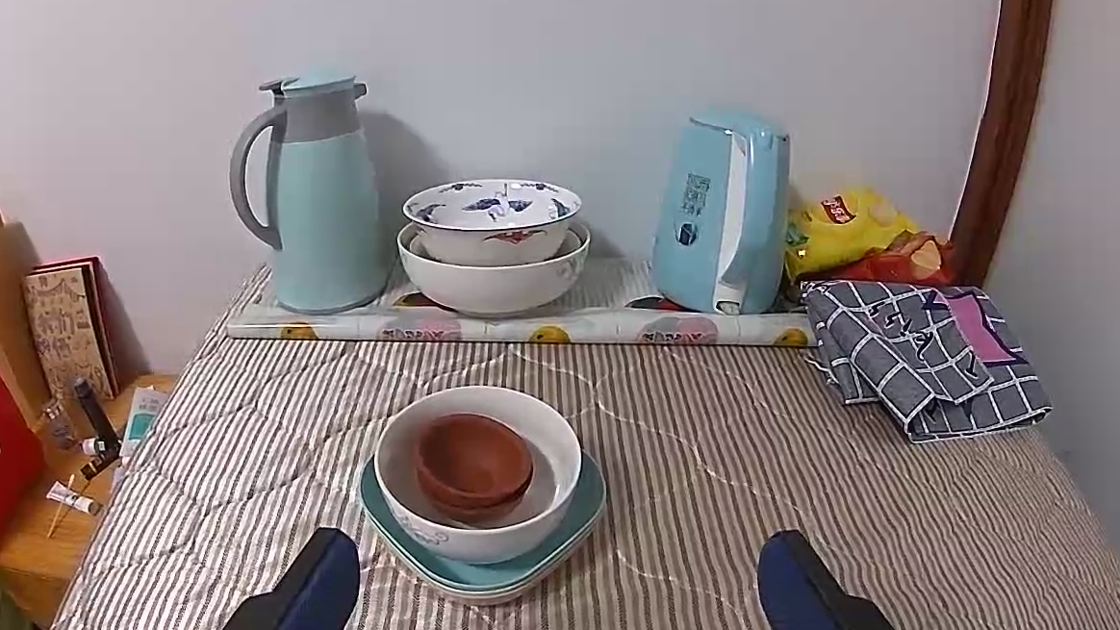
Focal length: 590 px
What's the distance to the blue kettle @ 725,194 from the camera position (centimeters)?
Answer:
It's roughly 54.0 cm from the lens.
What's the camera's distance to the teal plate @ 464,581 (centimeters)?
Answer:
Depth: 31.9 cm.
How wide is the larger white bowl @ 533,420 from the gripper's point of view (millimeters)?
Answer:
119 mm wide.
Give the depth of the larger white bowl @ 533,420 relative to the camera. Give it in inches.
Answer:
That's 15.1 in.
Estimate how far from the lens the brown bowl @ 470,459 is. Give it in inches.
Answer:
That's 14.5 in.
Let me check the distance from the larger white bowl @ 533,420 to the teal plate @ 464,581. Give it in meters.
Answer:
Best guess: 0.115 m.
